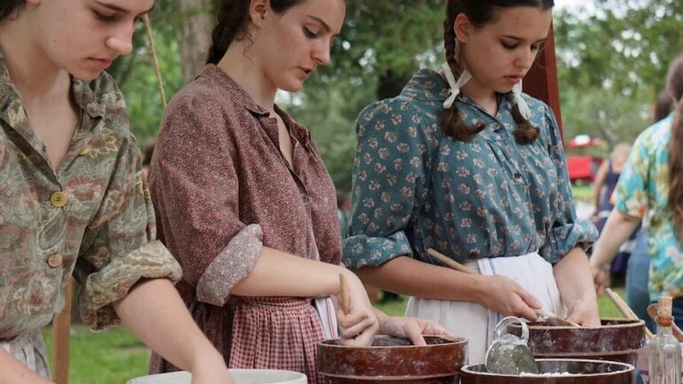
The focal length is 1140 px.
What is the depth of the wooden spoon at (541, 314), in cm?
251.2
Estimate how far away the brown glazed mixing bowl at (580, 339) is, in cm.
223.8
